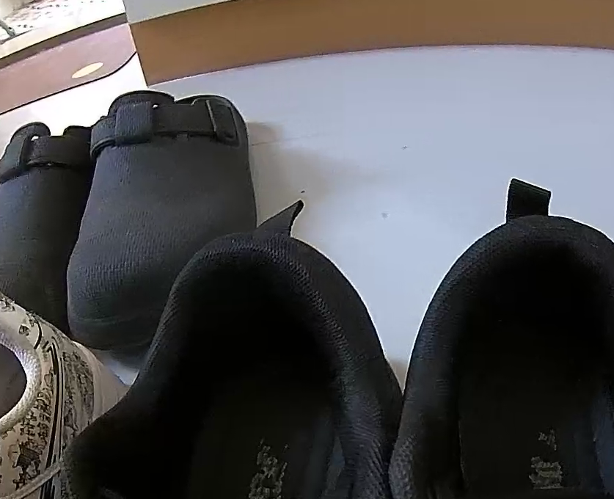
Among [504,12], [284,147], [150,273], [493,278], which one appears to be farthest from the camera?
[504,12]

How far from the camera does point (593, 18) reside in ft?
1.91

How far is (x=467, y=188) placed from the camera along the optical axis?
0.40m

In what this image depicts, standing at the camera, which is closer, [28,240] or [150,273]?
[150,273]

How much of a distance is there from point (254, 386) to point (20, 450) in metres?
0.10

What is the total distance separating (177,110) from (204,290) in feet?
0.80

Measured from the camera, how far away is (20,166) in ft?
1.21

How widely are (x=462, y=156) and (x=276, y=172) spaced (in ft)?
0.51

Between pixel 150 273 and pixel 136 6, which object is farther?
pixel 136 6

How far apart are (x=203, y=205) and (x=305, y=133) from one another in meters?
0.18

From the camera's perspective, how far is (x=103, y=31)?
1.08m

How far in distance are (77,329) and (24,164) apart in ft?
0.50

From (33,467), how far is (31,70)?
3.436 ft

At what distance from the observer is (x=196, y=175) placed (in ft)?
1.21

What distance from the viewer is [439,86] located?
1.806ft

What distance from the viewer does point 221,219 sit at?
352 mm

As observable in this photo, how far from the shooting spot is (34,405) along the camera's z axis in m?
0.20

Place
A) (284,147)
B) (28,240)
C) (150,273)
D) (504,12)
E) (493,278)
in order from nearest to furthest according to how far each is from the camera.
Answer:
(493,278)
(150,273)
(28,240)
(284,147)
(504,12)

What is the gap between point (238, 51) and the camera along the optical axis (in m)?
0.66

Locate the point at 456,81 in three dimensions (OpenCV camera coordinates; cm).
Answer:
(15.4, -18.7, 55.9)

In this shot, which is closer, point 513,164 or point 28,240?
point 28,240

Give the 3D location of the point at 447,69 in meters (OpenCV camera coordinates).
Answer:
(0.152, -0.212, 0.589)

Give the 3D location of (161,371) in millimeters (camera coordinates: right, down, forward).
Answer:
(-51, 40, 178)
